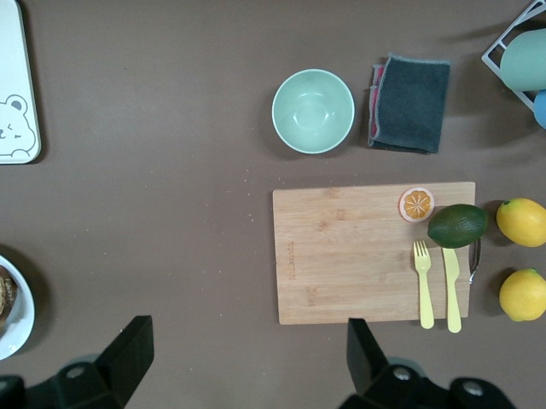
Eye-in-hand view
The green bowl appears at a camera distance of 51.4 cm.
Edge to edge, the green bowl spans 11.9 cm.
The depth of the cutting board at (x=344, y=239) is 55.1 cm.
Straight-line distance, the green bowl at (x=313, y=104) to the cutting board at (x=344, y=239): 22.4 cm.
